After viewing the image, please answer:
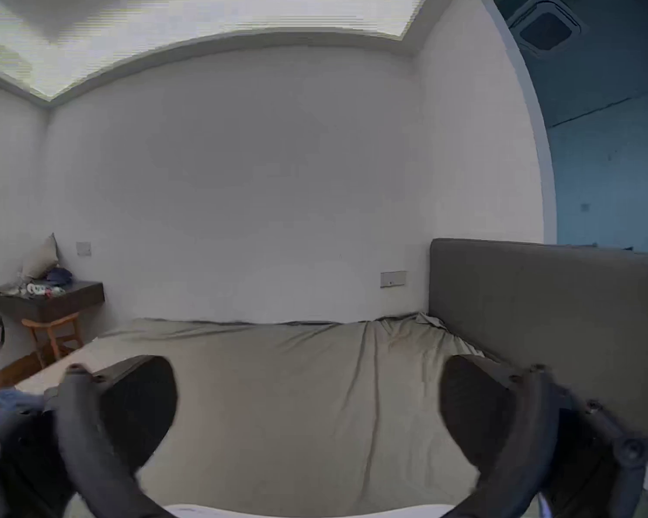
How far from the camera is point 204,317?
1398 millimetres

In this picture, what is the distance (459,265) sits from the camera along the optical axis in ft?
3.84

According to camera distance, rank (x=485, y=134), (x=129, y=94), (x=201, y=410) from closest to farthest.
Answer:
(x=201, y=410)
(x=485, y=134)
(x=129, y=94)

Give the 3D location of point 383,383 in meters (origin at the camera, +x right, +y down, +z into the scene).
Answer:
(0.226, 0.462, 0.834)

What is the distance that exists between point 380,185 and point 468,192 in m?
0.53

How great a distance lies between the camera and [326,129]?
4.441 feet

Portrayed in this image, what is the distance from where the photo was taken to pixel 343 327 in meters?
1.41

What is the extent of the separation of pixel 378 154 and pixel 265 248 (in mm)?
891

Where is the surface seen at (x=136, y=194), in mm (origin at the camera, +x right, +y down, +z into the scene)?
(-1207, -407, 1251)

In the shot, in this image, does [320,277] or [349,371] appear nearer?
[349,371]

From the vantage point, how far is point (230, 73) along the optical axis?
123.0cm

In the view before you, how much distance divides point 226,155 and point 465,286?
1.51 metres

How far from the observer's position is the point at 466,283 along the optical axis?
111.0 centimetres

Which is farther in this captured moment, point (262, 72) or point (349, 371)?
point (262, 72)

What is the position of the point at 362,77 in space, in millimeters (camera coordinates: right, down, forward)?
(277, -1195, 1336)

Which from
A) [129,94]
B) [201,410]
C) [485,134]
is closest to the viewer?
[201,410]

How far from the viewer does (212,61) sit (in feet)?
3.93

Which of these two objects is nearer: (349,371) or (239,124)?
(349,371)

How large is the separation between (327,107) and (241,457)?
1.70m

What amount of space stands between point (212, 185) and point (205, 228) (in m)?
0.26

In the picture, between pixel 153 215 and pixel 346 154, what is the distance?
1.26 m

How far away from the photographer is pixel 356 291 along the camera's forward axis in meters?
1.49

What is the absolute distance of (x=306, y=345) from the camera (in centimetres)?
117.8
